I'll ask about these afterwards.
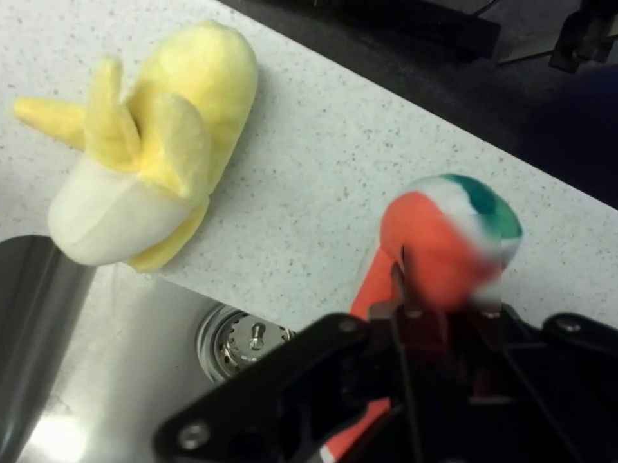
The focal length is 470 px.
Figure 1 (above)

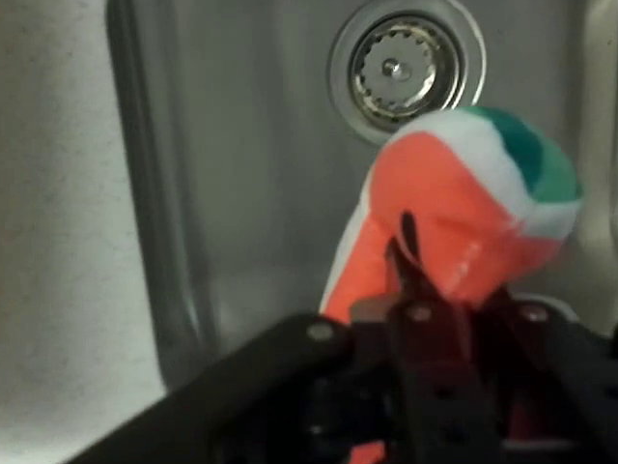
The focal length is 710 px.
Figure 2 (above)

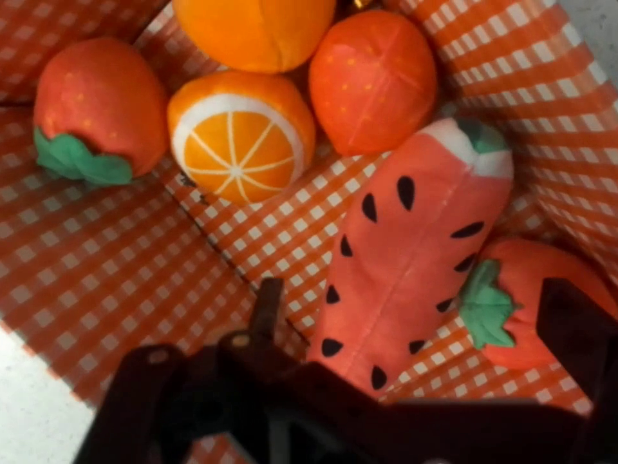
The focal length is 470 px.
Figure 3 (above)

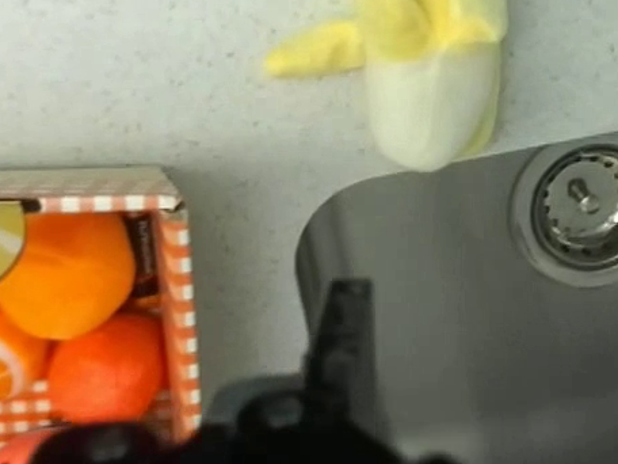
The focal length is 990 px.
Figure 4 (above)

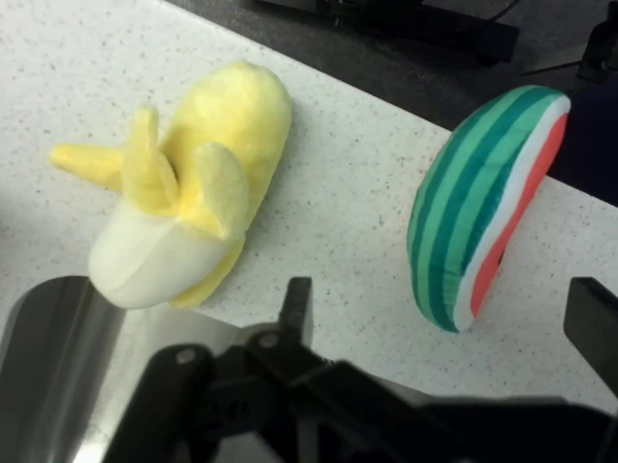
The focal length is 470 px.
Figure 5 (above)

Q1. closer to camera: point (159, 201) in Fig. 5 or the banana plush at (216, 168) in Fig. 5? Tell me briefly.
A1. The banana plush at (216, 168) in Fig. 5, by the look of it.

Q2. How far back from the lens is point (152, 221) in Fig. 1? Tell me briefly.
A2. About 219 mm.

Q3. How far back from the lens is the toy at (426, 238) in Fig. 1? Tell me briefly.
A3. 146 mm from the camera.

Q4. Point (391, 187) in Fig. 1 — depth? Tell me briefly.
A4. Somewhere near 265 mm.

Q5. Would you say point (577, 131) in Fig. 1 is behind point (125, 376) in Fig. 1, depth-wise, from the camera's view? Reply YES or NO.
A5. YES

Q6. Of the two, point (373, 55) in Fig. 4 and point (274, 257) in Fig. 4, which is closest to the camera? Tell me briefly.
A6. That's point (373, 55) in Fig. 4.

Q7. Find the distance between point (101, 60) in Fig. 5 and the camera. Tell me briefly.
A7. Depth: 245 mm.

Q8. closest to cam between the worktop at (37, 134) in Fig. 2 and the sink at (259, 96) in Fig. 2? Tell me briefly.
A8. The nearer one is the worktop.

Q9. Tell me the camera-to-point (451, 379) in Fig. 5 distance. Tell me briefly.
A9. Estimated at 286 mm.

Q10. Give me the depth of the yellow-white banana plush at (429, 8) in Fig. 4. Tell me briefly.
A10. Roughly 373 mm from the viewpoint.

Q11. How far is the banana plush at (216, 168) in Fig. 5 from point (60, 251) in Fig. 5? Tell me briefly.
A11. My estimate is 143 mm.

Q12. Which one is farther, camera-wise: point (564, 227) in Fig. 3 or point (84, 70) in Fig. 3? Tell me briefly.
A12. Point (564, 227) in Fig. 3 is further.

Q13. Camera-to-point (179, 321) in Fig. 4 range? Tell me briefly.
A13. The camera is 371 mm from point (179, 321) in Fig. 4.

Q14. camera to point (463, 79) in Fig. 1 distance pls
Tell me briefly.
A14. About 1077 mm.

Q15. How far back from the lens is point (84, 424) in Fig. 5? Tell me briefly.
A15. It's 299 mm away.

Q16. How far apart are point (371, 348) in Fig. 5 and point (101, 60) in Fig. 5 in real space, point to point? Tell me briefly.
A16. About 213 mm, straight-line.

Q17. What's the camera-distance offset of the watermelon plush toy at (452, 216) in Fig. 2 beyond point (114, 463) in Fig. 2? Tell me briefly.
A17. 50 mm more distance.

